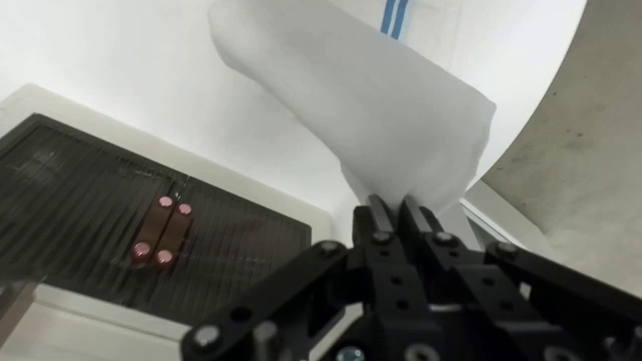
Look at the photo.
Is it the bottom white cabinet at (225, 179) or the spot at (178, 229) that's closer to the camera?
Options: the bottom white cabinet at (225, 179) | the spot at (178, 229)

the spot at (178, 229)

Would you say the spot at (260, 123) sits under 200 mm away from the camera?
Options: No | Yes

No

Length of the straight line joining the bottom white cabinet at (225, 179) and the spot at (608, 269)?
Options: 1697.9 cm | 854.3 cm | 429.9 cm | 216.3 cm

216.3 cm

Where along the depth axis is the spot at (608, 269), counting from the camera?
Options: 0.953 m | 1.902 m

1.902 m

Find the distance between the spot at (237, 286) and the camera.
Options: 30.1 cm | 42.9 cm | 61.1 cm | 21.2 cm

42.9 cm

